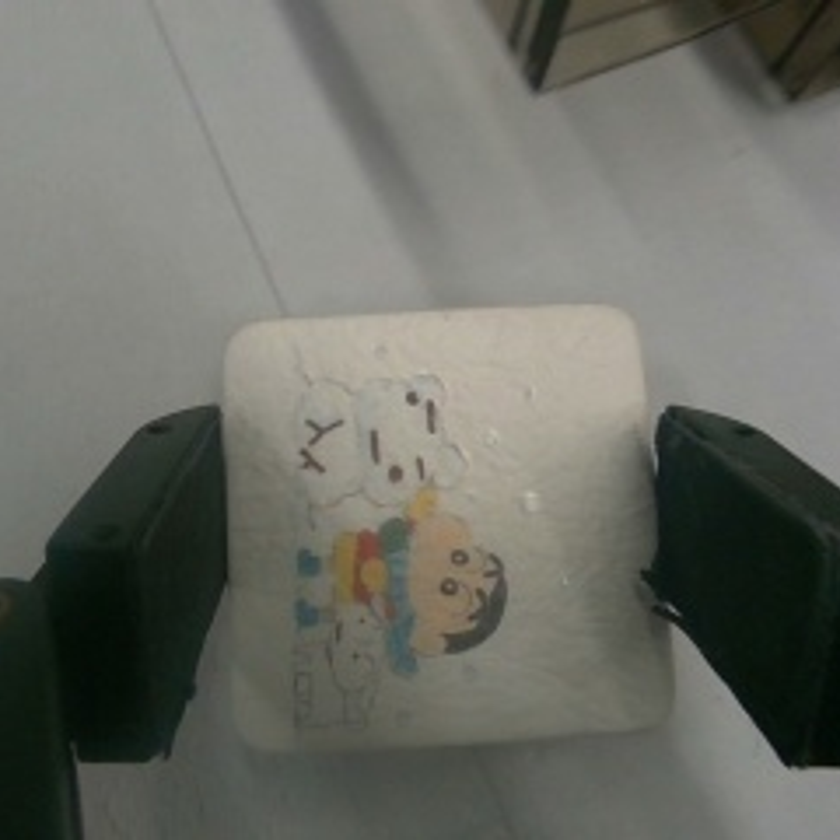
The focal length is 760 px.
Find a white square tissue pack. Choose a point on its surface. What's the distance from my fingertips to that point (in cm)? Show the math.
Where the fingertips would meet: at (433, 463), depth ≈ 11.2 cm
White square tissue pack: at (439, 456), depth ≈ 8.7 cm
Ahead = object depth - fingertip depth = 8.7 - 11.2 = -2.5 cm
Right of the fingertips ≈ -0.1 cm
Down from the fingertips ≈ -0.2 cm
Total distance = √(ahead² + right² + down²) = √((-2.5)² + (-0.1)² + (-0.2)²) = 2.5 cm
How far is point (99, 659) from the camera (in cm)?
6.6
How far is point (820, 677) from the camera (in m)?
0.065
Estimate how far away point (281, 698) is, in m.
0.087
